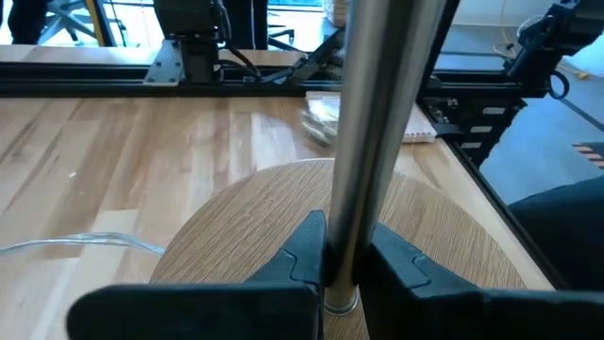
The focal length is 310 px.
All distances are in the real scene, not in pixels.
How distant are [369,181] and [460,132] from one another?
0.459 m

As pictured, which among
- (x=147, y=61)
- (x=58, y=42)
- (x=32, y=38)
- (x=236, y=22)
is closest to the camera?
(x=147, y=61)

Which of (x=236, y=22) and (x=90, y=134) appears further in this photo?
(x=236, y=22)

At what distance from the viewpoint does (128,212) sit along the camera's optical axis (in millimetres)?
320

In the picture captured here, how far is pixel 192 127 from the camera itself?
0.431 m

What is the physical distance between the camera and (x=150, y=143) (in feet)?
1.317

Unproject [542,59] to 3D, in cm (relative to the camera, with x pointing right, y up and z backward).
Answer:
(42.8, 20.3, -54.4)

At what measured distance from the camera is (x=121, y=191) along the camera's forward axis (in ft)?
1.110

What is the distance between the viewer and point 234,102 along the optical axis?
19.13 inches

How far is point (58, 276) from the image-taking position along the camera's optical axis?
0.869 ft

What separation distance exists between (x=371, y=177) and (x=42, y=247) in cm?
34.3

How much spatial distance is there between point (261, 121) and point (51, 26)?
91.41 inches

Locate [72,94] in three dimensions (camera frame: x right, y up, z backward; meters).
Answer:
(-0.351, 0.117, -0.457)

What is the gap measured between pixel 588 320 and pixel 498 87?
65.0cm

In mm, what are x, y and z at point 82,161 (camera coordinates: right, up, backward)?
(-268, 13, -365)

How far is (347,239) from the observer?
0.264 feet

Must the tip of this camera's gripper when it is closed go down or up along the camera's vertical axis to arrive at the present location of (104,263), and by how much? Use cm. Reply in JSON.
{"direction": "down", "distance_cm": 6.4}

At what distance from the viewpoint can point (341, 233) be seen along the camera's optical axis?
8.0 cm

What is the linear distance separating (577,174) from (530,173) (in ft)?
0.887

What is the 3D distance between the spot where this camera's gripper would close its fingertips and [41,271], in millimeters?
296

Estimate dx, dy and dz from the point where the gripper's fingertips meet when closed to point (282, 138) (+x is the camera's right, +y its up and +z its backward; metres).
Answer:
(-0.041, 0.067, -0.323)

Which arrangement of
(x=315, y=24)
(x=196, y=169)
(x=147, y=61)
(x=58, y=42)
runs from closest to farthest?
(x=196, y=169), (x=147, y=61), (x=58, y=42), (x=315, y=24)

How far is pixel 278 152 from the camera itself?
410 mm

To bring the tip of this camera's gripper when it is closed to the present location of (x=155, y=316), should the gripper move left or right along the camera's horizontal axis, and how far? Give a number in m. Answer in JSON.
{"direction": "left", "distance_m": 0.028}

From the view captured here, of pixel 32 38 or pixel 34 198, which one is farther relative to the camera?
pixel 32 38

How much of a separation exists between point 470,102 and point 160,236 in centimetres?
55.9
